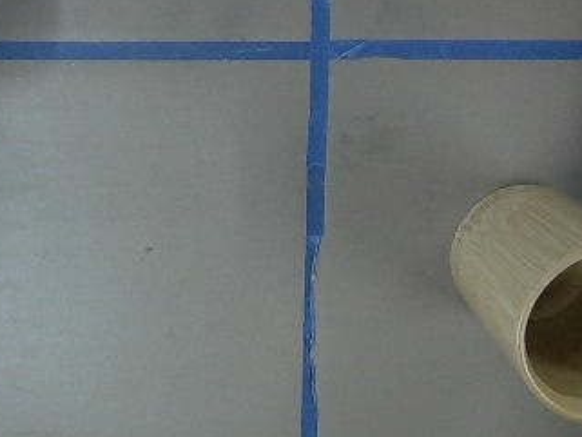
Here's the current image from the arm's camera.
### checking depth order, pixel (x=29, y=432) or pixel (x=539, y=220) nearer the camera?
pixel (x=539, y=220)

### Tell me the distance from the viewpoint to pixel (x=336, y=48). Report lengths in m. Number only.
0.451

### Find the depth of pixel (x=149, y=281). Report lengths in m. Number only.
0.477

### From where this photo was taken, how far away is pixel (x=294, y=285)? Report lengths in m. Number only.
0.480

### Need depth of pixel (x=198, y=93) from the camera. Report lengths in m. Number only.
0.454

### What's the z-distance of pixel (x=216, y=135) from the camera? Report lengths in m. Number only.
0.460

